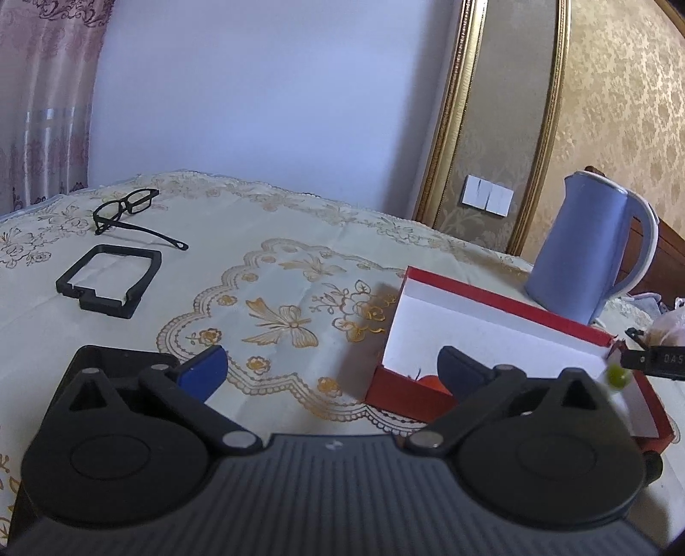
### From this vantage point, how far off is point (227, 308)?
261 mm.

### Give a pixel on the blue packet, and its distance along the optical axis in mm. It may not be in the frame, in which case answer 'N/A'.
N/A

### Find the distance between point (403, 117) and point (318, 36).
368 mm.

### Do you think the desk at pixel (265, 265) or point (116, 306) is closer to the camera? It may not be in the frame, in which case answer 'N/A'.
Point (116, 306).

